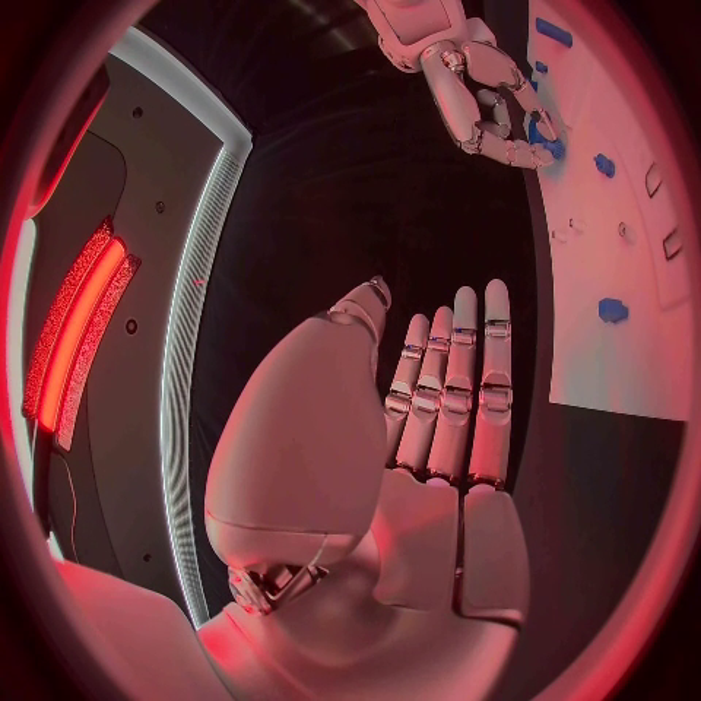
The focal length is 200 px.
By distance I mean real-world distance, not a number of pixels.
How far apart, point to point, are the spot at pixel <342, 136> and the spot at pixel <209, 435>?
About 1441 mm, straight-line.

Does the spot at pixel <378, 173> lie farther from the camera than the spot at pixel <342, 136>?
no

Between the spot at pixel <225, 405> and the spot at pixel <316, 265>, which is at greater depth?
the spot at pixel <225, 405>

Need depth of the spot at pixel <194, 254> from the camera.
Depth: 1076 mm.

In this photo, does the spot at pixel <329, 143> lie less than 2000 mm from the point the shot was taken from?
yes

